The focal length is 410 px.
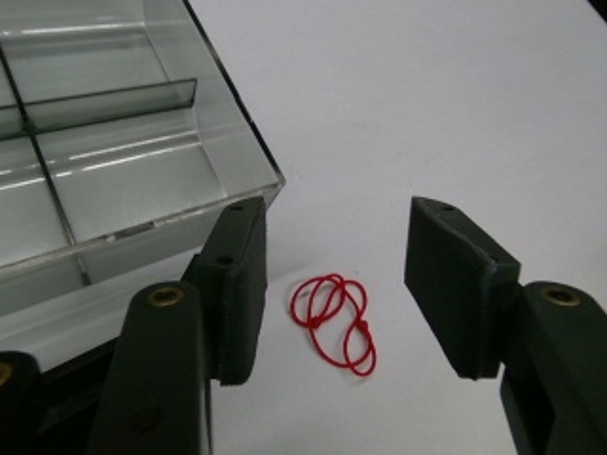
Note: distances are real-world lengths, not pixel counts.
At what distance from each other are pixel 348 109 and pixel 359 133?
15 millimetres

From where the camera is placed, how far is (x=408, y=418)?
6.18 inches

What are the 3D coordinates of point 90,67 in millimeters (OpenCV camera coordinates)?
(-90, -68, 174)

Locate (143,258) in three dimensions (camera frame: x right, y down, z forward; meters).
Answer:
(-0.052, 0.010, 0.133)

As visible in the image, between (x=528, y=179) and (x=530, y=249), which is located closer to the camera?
(x=530, y=249)

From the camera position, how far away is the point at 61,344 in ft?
0.42

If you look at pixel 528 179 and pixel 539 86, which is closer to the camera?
pixel 528 179

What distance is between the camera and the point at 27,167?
14.7 cm

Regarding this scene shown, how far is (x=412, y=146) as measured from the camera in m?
0.22

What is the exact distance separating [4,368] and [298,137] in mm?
155

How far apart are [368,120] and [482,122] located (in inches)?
3.29

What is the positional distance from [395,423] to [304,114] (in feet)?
0.47

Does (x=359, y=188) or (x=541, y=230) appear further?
(x=541, y=230)

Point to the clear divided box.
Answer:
[67, 162]

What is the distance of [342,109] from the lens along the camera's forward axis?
213mm

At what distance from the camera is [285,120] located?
7.73 inches

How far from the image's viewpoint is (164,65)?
185 millimetres

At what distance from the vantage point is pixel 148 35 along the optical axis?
189mm
